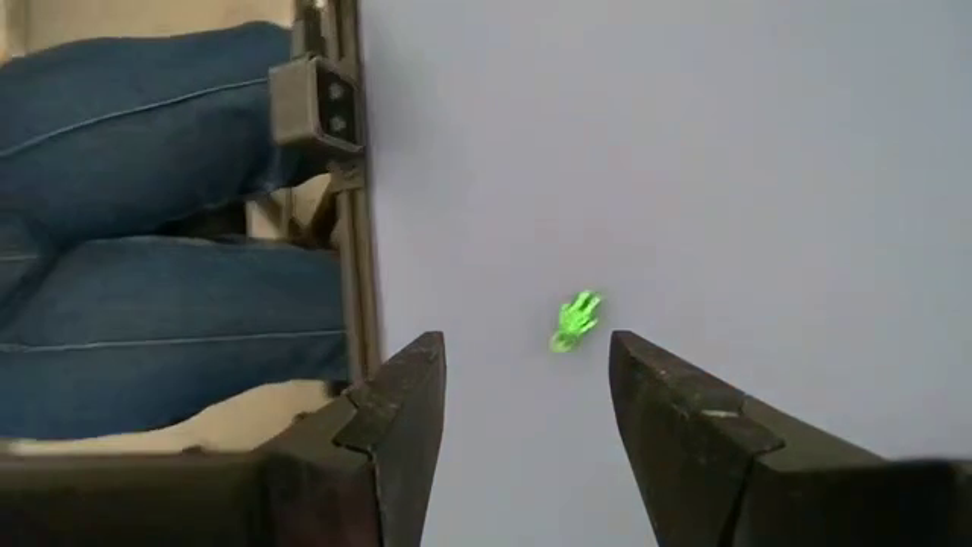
- how far away is the small green trinket at (577,321) from the camera in this shot
- approx. 26.1 cm
- Does the small green trinket at (577,321) lie left or right of the jaws?
- right
